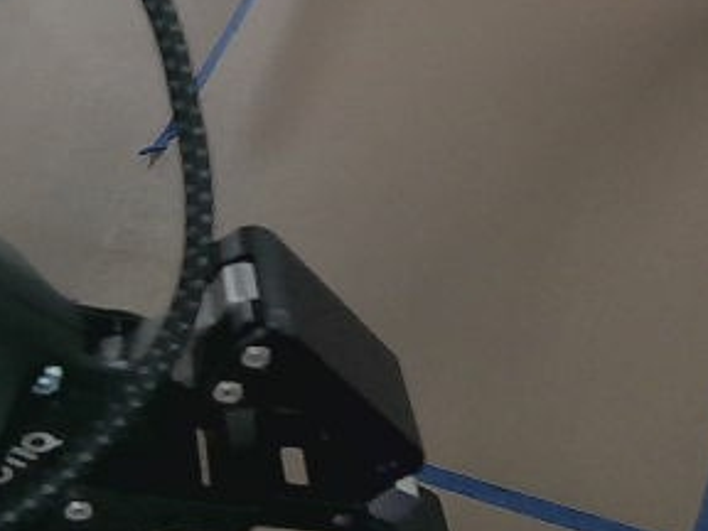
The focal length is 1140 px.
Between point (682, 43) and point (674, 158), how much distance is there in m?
0.08

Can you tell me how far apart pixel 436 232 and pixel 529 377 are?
0.11 meters

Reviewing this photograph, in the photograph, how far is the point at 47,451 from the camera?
0.22 m

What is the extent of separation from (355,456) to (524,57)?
48.5cm

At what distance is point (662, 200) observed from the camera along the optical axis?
2.006 feet

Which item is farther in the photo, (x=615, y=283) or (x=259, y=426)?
(x=615, y=283)

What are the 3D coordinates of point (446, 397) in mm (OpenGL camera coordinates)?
(48, -68, -589)

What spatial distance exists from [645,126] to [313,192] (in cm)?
19.7

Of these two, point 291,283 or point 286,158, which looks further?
point 286,158

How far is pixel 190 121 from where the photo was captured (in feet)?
0.74

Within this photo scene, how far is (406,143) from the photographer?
692 mm

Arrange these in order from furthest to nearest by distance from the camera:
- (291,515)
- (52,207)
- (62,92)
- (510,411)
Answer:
1. (62,92)
2. (52,207)
3. (510,411)
4. (291,515)

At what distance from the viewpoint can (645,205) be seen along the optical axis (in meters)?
0.61

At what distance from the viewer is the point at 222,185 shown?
2.382ft

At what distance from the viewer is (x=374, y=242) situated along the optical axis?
660mm

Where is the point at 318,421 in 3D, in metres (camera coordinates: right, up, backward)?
(-0.008, -0.034, -0.249)

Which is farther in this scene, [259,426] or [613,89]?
[613,89]

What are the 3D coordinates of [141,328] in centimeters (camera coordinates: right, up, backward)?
(-4.6, -1.4, -24.4)

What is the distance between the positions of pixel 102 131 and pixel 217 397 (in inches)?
22.99

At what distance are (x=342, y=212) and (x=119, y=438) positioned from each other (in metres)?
0.45

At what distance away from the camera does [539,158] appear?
2.145 ft

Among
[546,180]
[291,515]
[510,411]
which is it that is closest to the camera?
[291,515]

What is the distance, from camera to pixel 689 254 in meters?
0.59
